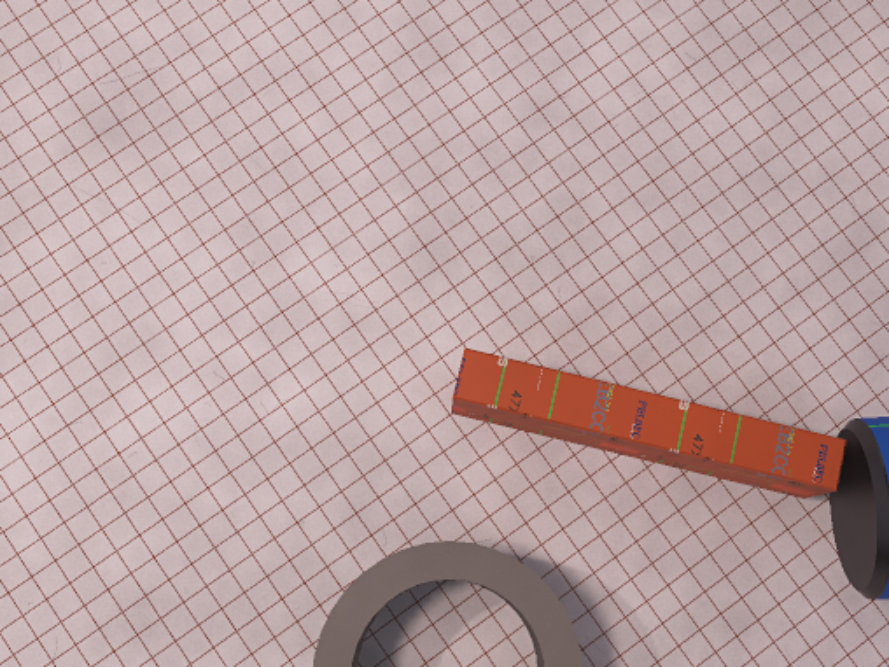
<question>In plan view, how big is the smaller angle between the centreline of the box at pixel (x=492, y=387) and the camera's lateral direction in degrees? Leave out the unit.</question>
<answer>14</answer>
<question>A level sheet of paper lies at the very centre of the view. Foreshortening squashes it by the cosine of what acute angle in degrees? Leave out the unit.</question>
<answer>10</answer>
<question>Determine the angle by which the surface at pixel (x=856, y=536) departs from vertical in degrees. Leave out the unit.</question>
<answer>0</answer>
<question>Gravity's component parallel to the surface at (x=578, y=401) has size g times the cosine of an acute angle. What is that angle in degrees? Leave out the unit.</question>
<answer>90</answer>
